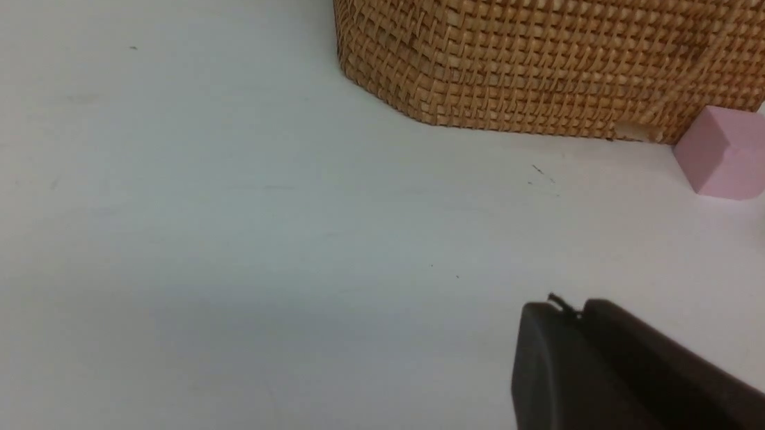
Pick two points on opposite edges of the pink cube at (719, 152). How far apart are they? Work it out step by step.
Physical size ≈ 4.8 cm
Edges: (719, 107), (719, 197)
Size in pixels = 197 − 107 = 90 px
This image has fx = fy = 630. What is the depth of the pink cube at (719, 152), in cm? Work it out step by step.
Depth = focal length × physical size ÷ size in pixels = 630 × 4.8 ÷ 90 = 33.6 cm
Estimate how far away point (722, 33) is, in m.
0.300
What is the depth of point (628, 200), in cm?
32.4
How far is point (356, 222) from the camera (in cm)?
27.9
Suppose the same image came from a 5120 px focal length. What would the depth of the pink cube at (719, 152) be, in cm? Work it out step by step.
Depth = focal length × physical size ÷ size in pixels = 5120 × 4.8 ÷ 90 = 273.1 cm
